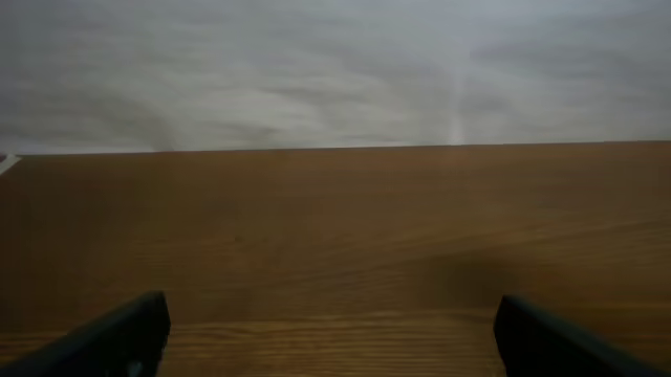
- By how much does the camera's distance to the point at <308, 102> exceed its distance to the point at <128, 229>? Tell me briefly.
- Looks like 17.7 cm.
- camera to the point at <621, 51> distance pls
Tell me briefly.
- Depth: 57.2 cm.
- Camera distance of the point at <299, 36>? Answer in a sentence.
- The point at <299, 36> sits about 54.8 cm away.
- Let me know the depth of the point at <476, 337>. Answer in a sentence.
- Its depth is about 28.5 cm.
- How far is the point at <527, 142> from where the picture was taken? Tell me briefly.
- 64.1 cm from the camera.
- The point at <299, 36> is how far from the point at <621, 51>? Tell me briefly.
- Estimated: 54.5 cm.
